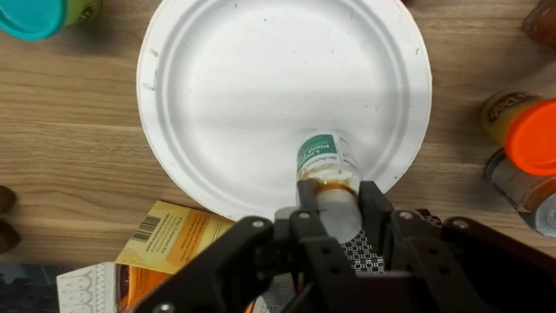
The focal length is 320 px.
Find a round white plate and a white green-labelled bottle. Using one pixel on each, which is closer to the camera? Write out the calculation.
Round white plate: pixel (278, 70), depth ≈ 24.5 cm
White green-labelled bottle: pixel (329, 173), depth ≈ 17.6 cm
Depths: 17.6 < 24.5
Answer: white green-labelled bottle
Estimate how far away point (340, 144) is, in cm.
21.2
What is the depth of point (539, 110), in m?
0.194
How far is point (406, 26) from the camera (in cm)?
20.6
